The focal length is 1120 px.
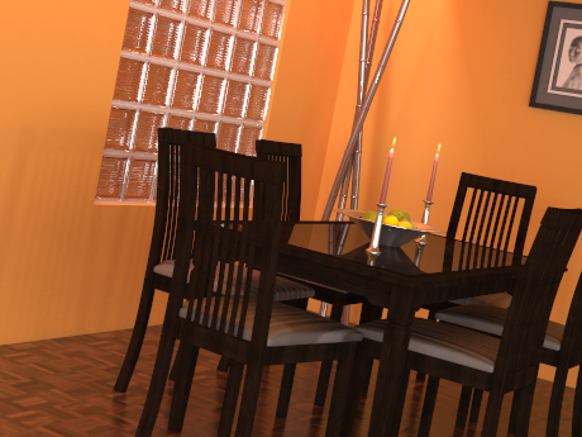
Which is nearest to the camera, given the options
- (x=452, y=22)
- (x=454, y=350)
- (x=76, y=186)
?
(x=454, y=350)

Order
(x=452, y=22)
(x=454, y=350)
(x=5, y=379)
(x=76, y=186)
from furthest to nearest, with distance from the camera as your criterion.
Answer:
1. (x=452, y=22)
2. (x=76, y=186)
3. (x=5, y=379)
4. (x=454, y=350)

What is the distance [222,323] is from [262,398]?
1.02 metres

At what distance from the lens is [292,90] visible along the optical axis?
4.92m

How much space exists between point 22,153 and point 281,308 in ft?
3.66

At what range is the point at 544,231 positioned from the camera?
277 centimetres

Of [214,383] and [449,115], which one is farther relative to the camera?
[449,115]

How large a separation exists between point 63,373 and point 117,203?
79 centimetres

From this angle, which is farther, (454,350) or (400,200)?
(400,200)

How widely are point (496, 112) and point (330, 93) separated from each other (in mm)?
775

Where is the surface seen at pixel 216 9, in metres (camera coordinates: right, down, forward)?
(-0.29, -0.81, 4.30)

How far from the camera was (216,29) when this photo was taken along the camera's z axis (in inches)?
170

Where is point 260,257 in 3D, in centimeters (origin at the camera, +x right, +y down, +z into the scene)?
(-8, 10, 296)

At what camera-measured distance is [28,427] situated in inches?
113

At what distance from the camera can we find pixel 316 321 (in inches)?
111

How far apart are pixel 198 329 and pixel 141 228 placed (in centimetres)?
151

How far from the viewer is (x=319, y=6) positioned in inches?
196

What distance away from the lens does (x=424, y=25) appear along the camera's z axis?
200 inches

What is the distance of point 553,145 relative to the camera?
4807mm

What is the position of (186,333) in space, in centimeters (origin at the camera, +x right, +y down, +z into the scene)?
(-25, 28, 271)

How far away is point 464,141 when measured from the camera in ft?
16.4

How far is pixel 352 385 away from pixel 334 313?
2.23 feet
